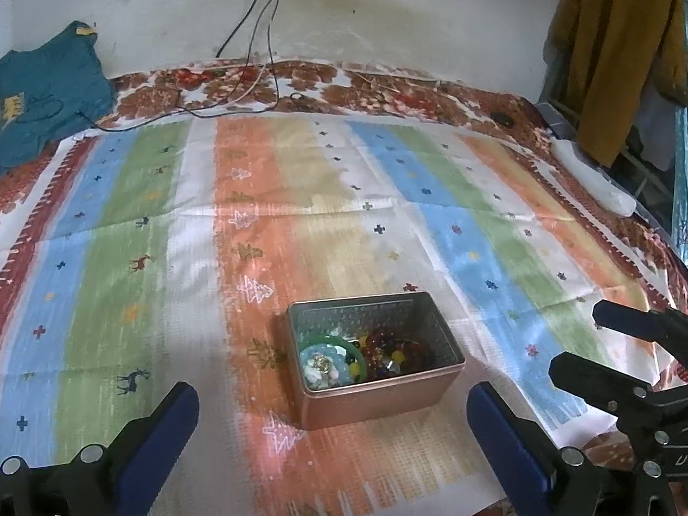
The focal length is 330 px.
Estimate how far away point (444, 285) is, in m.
0.418
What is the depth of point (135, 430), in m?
0.077
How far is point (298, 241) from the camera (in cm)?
43.8
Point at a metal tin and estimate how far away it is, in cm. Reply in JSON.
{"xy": [412, 314], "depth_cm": 33.5}
